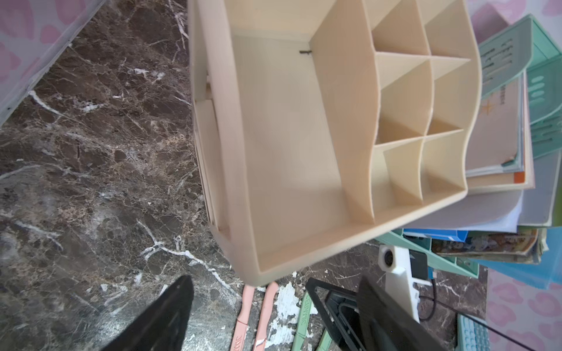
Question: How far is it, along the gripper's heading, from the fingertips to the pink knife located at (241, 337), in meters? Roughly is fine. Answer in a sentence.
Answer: The pink knife located at (241, 337) lies ahead of the gripper tips, along the gripper axis, by 0.11 meters.

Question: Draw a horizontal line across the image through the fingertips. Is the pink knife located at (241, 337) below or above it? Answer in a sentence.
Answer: The pink knife located at (241, 337) appears below the fingertips in the image.

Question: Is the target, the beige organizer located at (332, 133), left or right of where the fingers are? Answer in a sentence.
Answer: Relative to the end effector, the beige organizer located at (332, 133) falls on the right.

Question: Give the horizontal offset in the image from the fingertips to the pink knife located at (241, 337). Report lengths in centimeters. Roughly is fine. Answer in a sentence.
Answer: Seen from the wrist camera, the pink knife located at (241, 337) is offset from the fingertips by 5 centimeters to the left.

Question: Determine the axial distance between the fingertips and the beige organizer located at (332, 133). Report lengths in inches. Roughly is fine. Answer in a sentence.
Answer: The beige organizer located at (332, 133) lies ahead of the gripper tips, along the gripper axis, by 4 inches.

